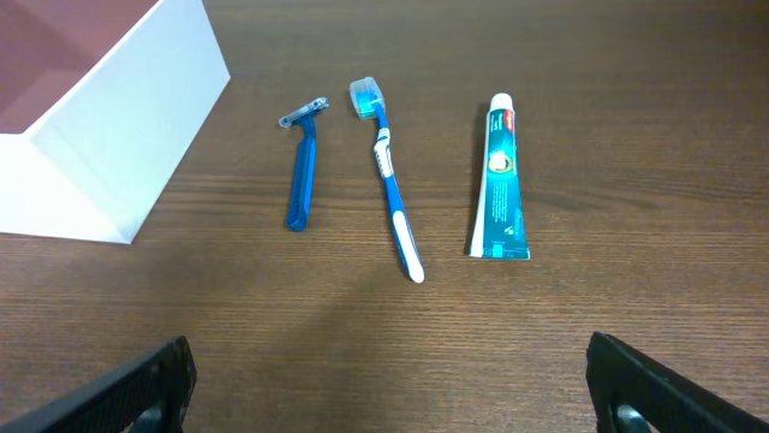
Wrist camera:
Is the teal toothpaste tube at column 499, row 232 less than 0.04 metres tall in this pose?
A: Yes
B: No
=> A: Yes
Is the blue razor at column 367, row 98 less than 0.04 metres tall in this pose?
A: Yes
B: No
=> A: Yes
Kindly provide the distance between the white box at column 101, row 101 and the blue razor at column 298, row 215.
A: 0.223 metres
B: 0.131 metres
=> B: 0.131 metres
